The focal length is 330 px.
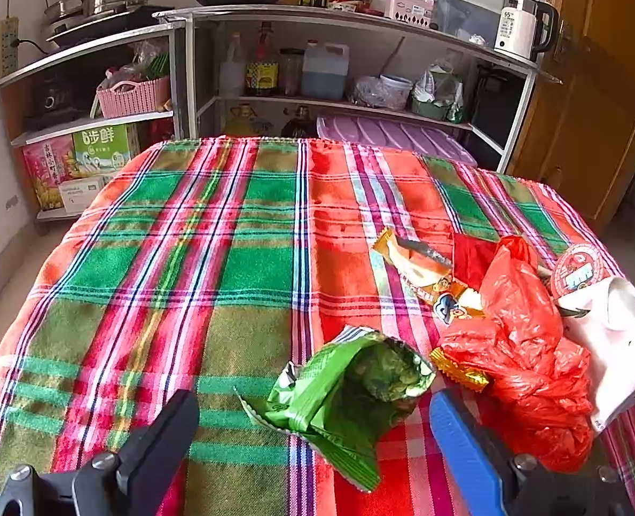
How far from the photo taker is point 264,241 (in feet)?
0.73

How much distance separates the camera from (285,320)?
169mm

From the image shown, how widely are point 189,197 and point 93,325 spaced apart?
0.14 meters

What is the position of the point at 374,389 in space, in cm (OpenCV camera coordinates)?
(2.2, 4.9, 11.6)

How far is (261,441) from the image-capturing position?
120mm

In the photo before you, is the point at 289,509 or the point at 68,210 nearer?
the point at 289,509

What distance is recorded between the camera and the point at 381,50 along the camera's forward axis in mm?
1107

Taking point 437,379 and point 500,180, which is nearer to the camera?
point 437,379

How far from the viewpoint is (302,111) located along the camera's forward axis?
3.815 ft

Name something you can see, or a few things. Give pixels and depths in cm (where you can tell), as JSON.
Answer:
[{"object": "wooden door", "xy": [602, 95]}, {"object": "metal shelf", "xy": [349, 20]}, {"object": "orange wrapper", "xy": [424, 278], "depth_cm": 18.3}, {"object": "white paper cup", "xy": [616, 342]}, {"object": "round red lid", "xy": [579, 270]}, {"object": "torn green snack wrapper", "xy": [349, 395], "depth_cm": 11.2}]

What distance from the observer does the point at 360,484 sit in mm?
87

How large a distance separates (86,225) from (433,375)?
0.882ft

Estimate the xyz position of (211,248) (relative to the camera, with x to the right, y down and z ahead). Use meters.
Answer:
(-0.070, -0.008, 0.212)

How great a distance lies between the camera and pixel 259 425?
0.12 meters

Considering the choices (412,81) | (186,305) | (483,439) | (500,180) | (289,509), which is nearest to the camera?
(483,439)

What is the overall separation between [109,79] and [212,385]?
1023 millimetres

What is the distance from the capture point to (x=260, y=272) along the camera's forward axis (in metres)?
0.20

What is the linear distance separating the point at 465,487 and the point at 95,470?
3.87 inches
